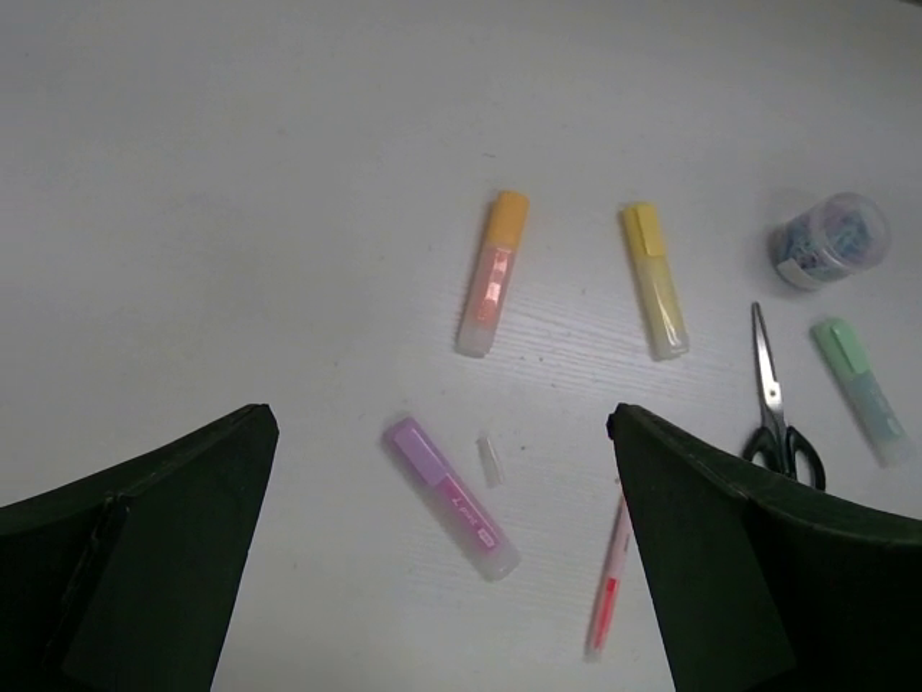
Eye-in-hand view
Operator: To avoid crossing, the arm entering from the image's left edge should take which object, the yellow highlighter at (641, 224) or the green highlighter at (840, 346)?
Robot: The yellow highlighter.
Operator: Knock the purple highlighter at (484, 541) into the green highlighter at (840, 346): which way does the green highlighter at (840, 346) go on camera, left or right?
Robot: Right.
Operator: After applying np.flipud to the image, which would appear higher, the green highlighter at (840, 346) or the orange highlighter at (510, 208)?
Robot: The green highlighter.
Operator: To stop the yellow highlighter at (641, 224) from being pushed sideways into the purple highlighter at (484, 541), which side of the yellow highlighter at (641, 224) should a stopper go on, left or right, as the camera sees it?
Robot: Left.
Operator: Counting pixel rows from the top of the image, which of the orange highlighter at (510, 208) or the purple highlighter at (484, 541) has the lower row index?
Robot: The orange highlighter.
